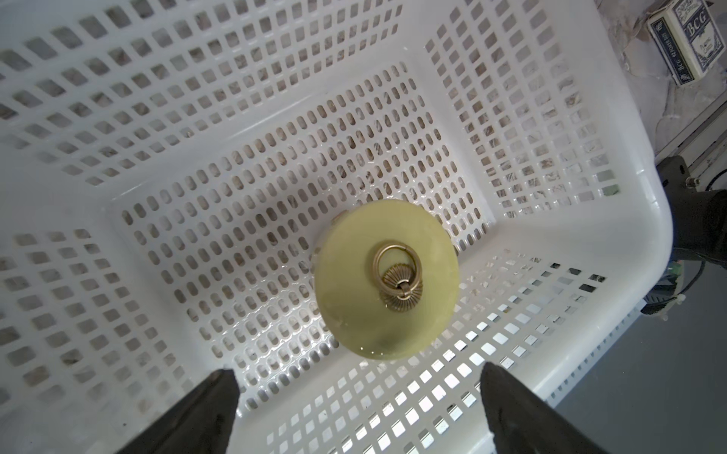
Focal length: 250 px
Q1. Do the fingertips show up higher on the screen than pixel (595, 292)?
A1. no

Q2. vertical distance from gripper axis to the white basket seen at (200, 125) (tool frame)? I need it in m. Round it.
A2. 0.07 up

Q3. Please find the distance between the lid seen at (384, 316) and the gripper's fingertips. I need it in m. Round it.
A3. 0.03

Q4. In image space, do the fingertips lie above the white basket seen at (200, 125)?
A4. no

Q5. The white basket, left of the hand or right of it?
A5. left

